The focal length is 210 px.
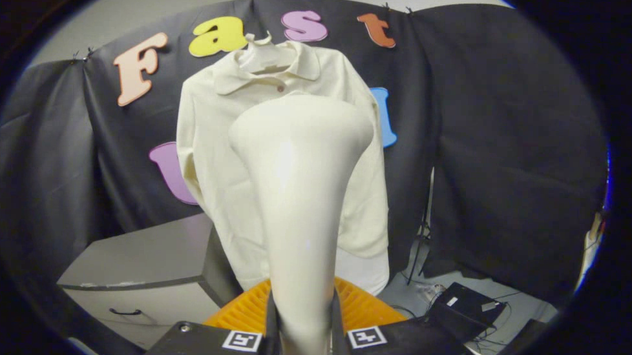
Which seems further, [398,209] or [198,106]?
[398,209]

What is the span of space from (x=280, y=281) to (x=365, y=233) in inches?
16.50

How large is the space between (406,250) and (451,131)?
81.7 cm

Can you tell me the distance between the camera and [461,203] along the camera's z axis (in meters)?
0.97

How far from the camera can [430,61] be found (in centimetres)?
80.8

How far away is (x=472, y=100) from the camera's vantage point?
0.75m

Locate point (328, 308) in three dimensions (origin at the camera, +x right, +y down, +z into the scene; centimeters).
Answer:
(0.8, 8.3, 9.6)

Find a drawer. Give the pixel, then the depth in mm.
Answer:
(145, 273), 243 mm

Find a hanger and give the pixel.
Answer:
[262, 54]

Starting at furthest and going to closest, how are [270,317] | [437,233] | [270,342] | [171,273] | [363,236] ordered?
1. [437,233]
2. [363,236]
3. [171,273]
4. [270,317]
5. [270,342]

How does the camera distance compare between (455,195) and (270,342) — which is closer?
(270,342)

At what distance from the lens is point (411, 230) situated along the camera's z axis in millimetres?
1085

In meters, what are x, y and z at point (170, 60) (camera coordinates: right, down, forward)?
(-0.522, -0.514, 0.524)

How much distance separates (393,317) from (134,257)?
489mm

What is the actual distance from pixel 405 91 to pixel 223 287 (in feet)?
3.45

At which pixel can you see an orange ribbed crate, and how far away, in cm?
(366, 308), 8.8 cm

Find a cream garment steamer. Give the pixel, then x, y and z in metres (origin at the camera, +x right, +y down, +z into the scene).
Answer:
[301, 209], at (-0.007, 0.018, 0.100)

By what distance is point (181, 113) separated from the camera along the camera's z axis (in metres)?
0.35

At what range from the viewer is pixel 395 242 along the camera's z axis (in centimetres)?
105.5

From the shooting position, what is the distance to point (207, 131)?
1.180 feet

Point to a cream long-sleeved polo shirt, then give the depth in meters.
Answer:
(210,144), 0.363 meters

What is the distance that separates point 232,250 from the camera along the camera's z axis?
0.38m
